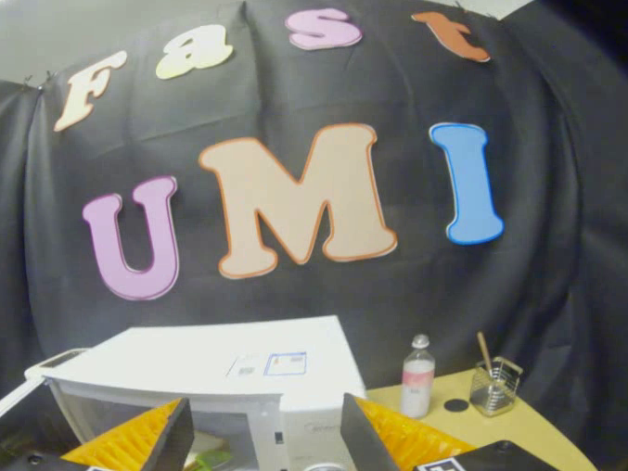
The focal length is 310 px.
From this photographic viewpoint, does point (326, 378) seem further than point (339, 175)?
No

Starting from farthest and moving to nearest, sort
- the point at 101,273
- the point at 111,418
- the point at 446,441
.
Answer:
1. the point at 101,273
2. the point at 111,418
3. the point at 446,441

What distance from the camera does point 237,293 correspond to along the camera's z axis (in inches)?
22.78

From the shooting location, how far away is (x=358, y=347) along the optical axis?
581mm

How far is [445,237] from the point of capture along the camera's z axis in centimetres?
58.3

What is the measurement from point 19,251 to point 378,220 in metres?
0.93

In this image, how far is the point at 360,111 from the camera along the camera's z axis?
58.1 centimetres

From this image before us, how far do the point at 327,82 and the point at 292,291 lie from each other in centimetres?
52.5

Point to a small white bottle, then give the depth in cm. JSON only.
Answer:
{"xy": [417, 375], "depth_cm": 44.4}

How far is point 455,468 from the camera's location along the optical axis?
5.6cm

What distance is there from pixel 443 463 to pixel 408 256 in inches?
21.36

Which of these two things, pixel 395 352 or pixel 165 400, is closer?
pixel 165 400

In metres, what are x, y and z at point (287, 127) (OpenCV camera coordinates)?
(-0.047, -0.257, 0.581)

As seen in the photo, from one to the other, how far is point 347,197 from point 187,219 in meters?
0.33

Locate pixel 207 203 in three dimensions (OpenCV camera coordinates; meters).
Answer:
(-0.215, -0.079, 0.579)

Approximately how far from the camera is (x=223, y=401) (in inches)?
9.31

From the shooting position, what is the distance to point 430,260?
1.914ft

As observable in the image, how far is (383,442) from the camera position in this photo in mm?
87

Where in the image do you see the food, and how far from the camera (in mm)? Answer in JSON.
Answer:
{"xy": [207, 464], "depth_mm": 280}
